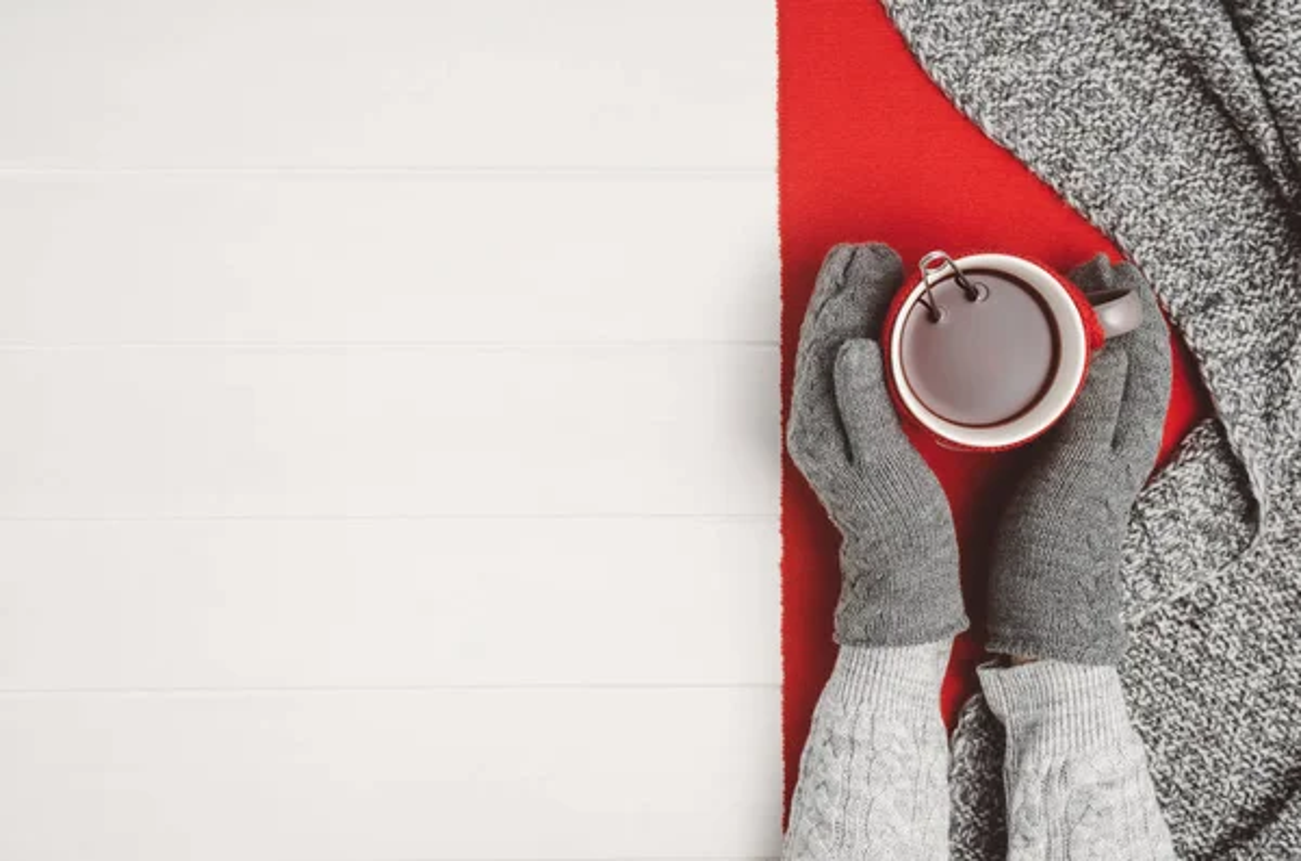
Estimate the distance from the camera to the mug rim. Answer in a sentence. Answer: The camera is separated from the mug rim by 0.748m.
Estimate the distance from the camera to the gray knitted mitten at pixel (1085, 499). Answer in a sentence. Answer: The camera is separated from the gray knitted mitten at pixel (1085, 499) by 0.817m.
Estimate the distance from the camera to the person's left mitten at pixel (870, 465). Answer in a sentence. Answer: The camera is separated from the person's left mitten at pixel (870, 465) by 0.810m.
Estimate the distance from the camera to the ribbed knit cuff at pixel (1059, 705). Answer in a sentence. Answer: The camera is separated from the ribbed knit cuff at pixel (1059, 705) by 0.807m.
